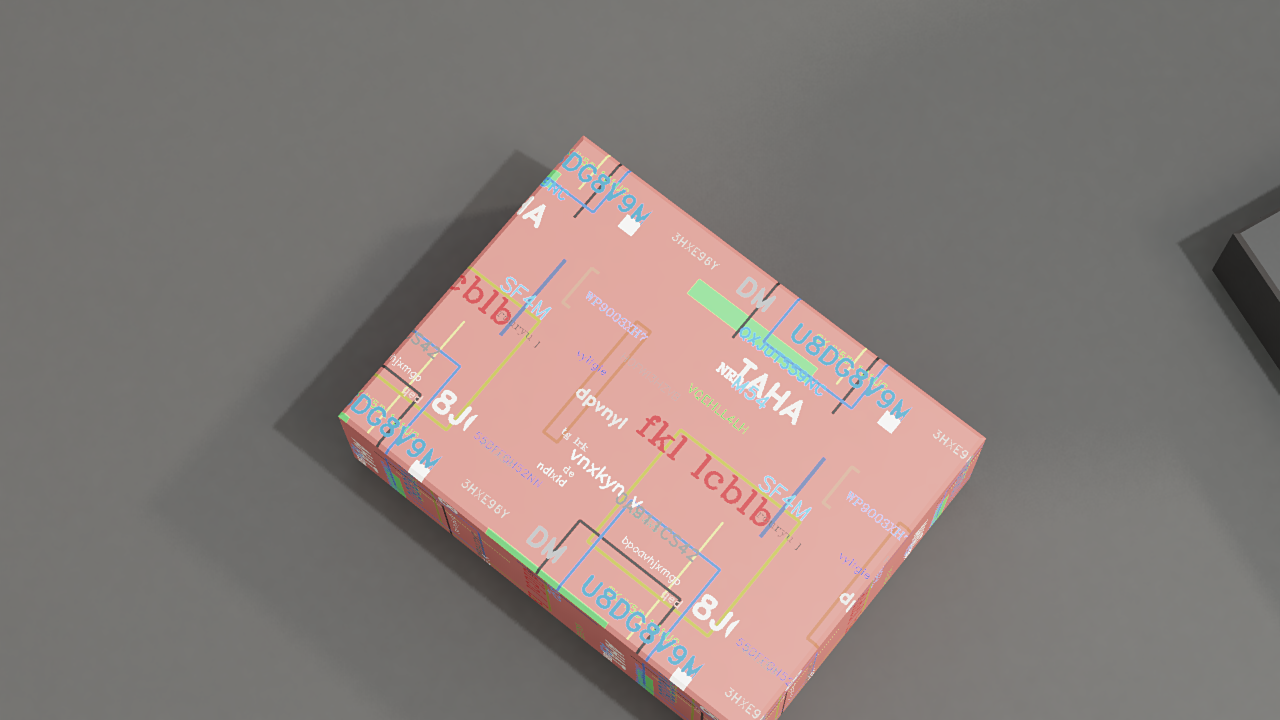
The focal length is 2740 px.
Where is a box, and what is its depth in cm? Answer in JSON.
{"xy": [660, 443], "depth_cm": 46.3}
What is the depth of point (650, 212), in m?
0.475
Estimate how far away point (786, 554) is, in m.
0.457
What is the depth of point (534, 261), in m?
0.473
